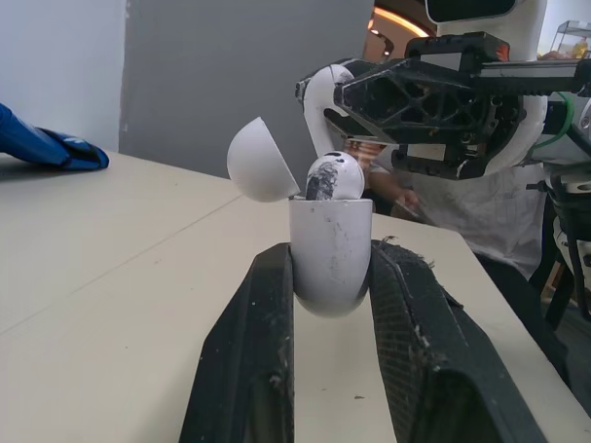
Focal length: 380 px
Of the case @ [330, 257] and the surface at [129, 252], the more distant from the viewpoint is the surface at [129, 252].
The camera depth at the surface at [169, 257] is 390 mm.
Measured from the camera, the closer of the surface at [138, 248] and the surface at [431, 124] is the surface at [431, 124].
In this photo, of the surface at [588, 425] and the surface at [476, 331], the one closer to the camera is the surface at [476, 331].
The surface at [498, 257] has a depth from the camera of 966 mm.
